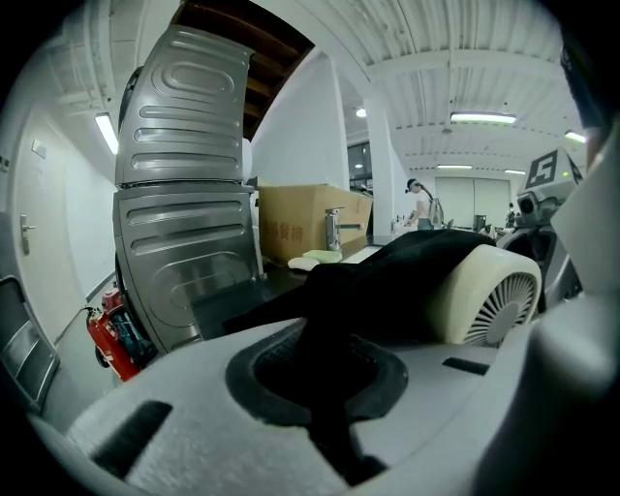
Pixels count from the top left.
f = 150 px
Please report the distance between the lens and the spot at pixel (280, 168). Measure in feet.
5.0 feet.
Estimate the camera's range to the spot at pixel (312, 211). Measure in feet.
2.1 feet.
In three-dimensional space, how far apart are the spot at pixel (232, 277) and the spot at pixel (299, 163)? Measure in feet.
4.2 feet.
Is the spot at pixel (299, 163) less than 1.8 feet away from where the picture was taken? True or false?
False.
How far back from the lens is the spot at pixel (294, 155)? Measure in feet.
4.5 feet.
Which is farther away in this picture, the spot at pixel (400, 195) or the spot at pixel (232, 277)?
The spot at pixel (400, 195).
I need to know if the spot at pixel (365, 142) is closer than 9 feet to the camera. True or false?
False.
